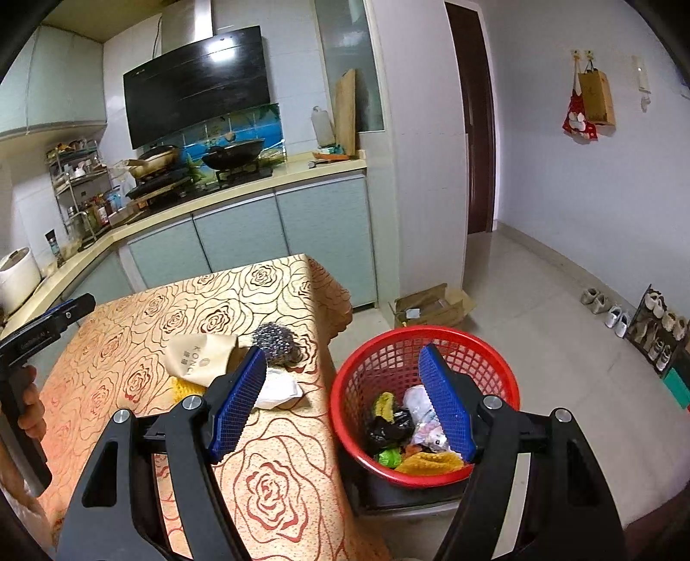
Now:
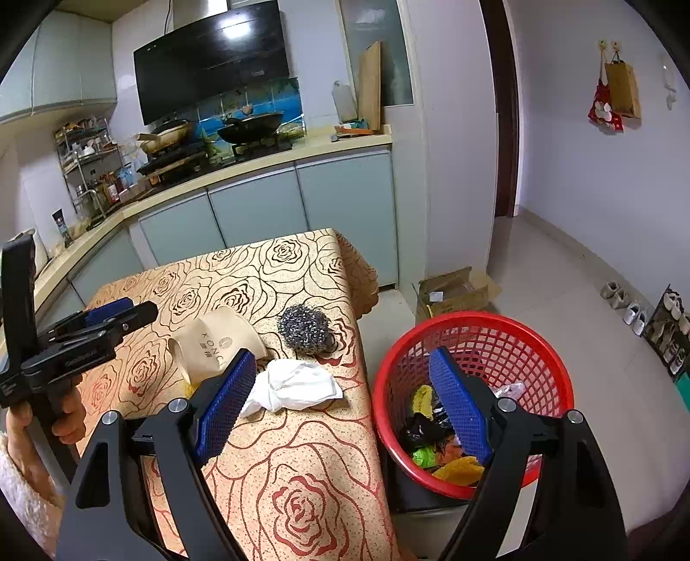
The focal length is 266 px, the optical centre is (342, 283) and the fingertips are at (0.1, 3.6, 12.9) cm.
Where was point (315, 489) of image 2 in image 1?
[280, 473]
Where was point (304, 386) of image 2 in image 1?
[271, 389]
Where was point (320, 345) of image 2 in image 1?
[286, 356]
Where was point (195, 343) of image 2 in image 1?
[183, 357]
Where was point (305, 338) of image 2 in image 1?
[274, 350]
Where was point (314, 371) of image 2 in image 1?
[279, 376]
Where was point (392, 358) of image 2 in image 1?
[348, 367]
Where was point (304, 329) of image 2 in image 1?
[272, 342]
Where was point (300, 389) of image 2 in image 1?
[268, 391]
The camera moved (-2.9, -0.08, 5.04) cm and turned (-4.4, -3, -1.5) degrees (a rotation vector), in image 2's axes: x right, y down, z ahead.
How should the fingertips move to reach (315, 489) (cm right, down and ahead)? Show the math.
Same point in image 1: (280, 473)
Lens distortion: too large to triangulate
Estimated depth: about 15.7 cm
Right of the camera: about -2.1 cm
Down from the camera: about 15.6 cm
Offset = (right, down, depth) - fingertips = (-2.1, 15.6, 15.7) - (0.1, 3.6, 12.9) = (-2.2, 12.0, 2.8) cm
Between the fingers? no
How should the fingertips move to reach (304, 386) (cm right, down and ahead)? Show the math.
Same point in image 1: (271, 389)
Lens distortion: too large to triangulate
Estimated depth: about 20.8 cm
Right of the camera: about -3.2 cm
Down from the camera: about 8.6 cm
Offset = (right, down, depth) - fingertips = (-3.2, 8.6, 20.8) - (0.1, 3.6, 12.9) = (-3.3, 5.0, 7.9) cm
Between the fingers? no
